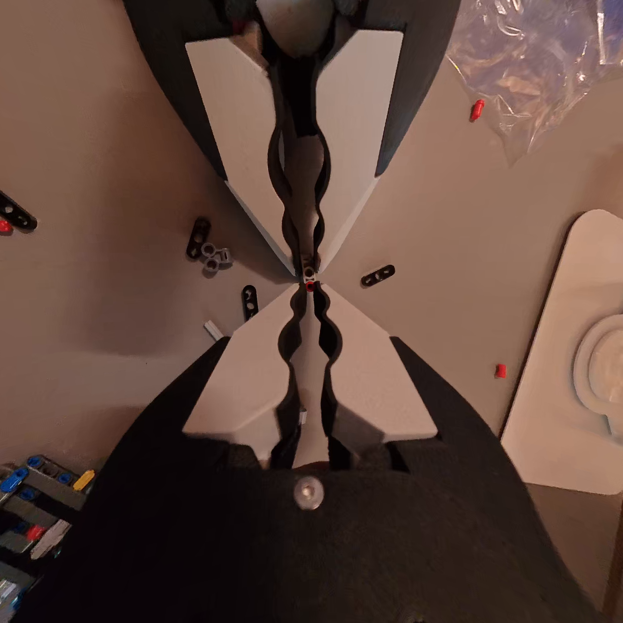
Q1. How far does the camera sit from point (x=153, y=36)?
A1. 7.7 centimetres

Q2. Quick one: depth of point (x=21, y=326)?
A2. 13.1 centimetres

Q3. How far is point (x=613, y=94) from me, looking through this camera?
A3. 20.3 centimetres

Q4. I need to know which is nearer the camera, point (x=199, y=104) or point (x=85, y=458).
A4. point (x=199, y=104)

